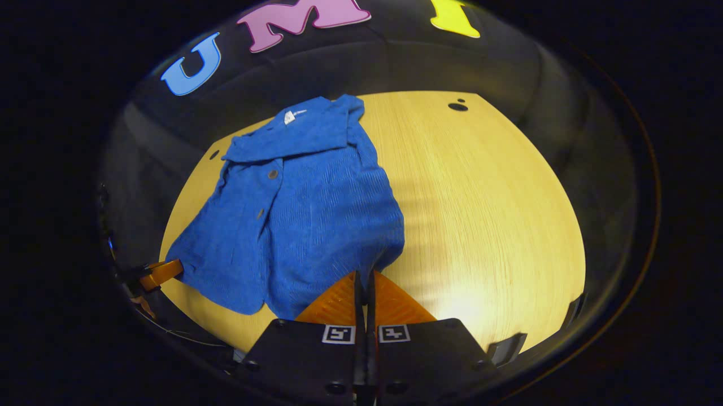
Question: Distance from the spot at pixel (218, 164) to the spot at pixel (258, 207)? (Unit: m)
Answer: 0.37

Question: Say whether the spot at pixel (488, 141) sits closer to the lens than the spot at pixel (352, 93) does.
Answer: Yes.

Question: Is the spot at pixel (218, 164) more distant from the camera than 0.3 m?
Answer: Yes.

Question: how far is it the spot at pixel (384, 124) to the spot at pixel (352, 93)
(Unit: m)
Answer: 0.25

